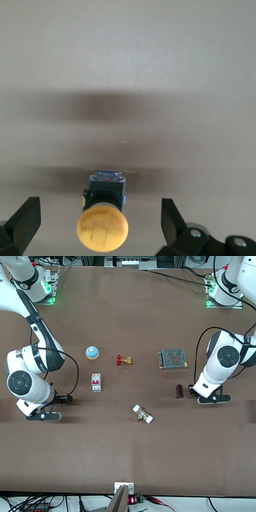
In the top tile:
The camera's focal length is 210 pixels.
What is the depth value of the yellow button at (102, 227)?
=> 14.6 cm.
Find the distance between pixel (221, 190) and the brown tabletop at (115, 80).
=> 16.7 cm.
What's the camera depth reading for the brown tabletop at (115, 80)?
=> 20.3 cm.
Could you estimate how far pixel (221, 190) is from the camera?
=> 23.4 cm.
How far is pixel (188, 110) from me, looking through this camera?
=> 21.4 cm.
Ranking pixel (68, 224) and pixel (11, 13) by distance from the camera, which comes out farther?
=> Pixel (68, 224).
